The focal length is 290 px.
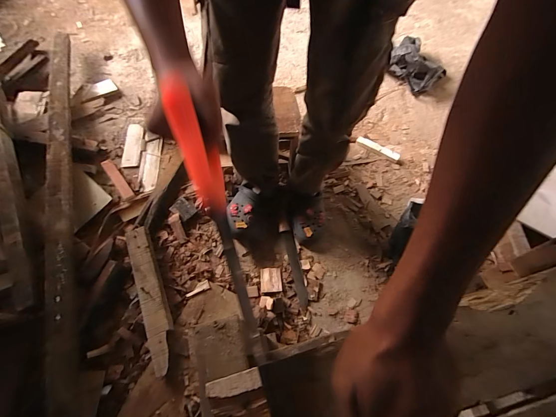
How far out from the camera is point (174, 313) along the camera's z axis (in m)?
0.800

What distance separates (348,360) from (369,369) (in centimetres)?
2.0

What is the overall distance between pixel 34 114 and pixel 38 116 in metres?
0.027

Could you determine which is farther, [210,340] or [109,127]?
[109,127]

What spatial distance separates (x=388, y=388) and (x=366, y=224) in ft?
2.547

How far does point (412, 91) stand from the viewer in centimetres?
131.8

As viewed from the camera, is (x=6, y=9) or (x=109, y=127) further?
(x=6, y=9)

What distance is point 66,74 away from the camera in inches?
46.62

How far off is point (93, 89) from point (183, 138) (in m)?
1.286

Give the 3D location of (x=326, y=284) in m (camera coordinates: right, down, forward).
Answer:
(0.144, 0.226, 0.871)

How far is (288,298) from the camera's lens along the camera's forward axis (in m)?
0.842

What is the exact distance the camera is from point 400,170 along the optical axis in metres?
1.074

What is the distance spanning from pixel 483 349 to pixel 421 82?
4.363 feet

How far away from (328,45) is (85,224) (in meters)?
0.842

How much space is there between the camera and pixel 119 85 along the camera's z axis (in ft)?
4.254

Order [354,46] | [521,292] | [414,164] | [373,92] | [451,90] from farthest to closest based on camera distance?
1. [451,90]
2. [414,164]
3. [373,92]
4. [354,46]
5. [521,292]

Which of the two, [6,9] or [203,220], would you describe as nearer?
[203,220]

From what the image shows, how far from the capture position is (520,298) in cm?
27.8

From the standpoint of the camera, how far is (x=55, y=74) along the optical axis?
1.158m

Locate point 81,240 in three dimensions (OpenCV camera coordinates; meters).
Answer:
(-0.574, 0.094, 0.858)

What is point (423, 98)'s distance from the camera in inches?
51.69

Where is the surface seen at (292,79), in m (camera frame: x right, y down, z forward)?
(0.068, -0.616, 1.402)

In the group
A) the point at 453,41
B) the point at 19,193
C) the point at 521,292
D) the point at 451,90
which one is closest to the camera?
the point at 521,292
